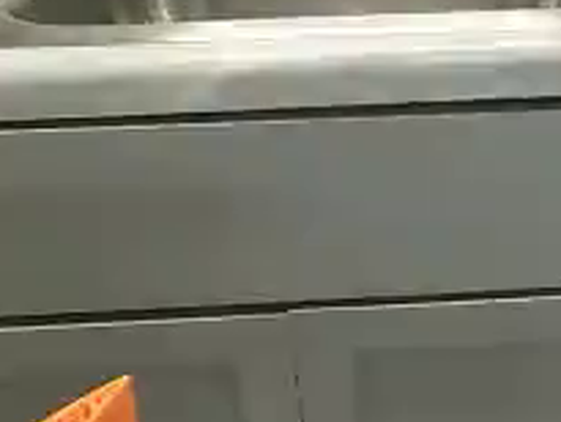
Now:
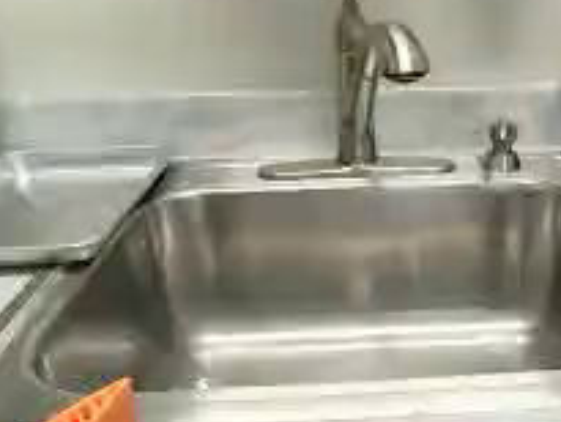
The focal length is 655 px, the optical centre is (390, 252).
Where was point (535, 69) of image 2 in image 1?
out of view
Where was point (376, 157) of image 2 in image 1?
out of view
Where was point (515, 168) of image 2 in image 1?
out of view
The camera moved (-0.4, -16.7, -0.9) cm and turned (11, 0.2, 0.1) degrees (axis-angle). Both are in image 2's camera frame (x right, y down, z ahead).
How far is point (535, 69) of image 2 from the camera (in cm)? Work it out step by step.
Same point in image 1: out of view, so can't triangulate
Estimated depth ≈ 94.9 cm
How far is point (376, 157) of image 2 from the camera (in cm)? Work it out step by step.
Same point in image 1: out of view, so can't triangulate
Estimated depth ≈ 87.1 cm
